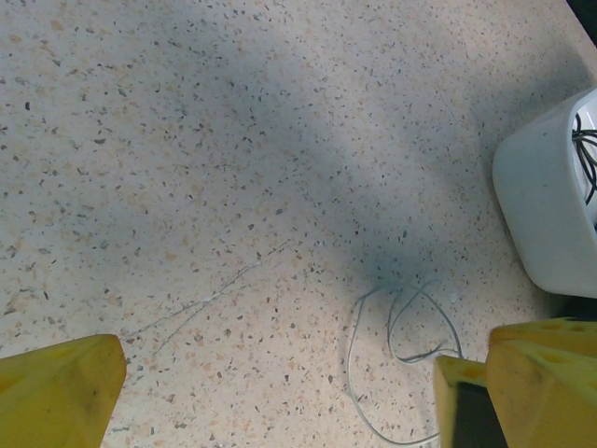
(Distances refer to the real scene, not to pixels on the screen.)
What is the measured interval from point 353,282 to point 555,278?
0.599 ft

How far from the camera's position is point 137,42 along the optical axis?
172 mm

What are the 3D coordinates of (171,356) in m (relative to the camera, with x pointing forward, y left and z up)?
(0.161, 0.057, -0.059)

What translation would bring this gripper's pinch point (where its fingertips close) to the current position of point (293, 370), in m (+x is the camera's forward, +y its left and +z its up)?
(0.097, 0.004, -0.043)

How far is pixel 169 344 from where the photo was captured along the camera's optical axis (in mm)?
161

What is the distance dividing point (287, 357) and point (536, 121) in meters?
0.27

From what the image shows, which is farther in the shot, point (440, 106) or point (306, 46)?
point (440, 106)

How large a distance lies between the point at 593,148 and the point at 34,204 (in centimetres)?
50.6

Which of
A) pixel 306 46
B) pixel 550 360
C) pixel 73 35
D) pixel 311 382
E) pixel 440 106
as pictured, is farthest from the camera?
pixel 440 106

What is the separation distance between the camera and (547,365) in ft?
0.24

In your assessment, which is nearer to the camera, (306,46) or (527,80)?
(306,46)

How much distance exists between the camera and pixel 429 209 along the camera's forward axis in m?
0.26

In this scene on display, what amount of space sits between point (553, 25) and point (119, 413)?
536 mm

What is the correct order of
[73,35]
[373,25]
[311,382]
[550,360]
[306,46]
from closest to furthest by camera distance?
[550,360] < [73,35] < [311,382] < [306,46] < [373,25]

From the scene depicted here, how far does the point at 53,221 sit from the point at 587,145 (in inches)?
19.30

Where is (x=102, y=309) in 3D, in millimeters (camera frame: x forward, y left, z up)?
(150, 82, -36)

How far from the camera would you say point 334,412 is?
0.652 feet

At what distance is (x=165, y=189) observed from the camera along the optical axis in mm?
170

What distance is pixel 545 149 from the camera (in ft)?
0.84

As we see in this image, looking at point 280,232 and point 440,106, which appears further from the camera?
point 440,106

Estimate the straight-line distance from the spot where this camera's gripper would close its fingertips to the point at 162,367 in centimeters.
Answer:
9.4

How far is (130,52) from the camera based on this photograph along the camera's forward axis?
6.68 inches

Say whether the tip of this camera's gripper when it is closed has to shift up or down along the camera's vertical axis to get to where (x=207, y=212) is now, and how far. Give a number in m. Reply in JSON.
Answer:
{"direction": "up", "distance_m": 0.040}

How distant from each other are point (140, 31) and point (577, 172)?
0.43 m

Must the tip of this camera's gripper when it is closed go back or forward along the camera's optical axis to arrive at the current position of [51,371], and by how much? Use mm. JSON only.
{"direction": "back", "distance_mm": 23}

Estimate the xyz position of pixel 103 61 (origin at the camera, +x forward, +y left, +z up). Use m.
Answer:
(0.163, 0.089, 0.074)

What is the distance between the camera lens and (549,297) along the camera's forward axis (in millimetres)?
326
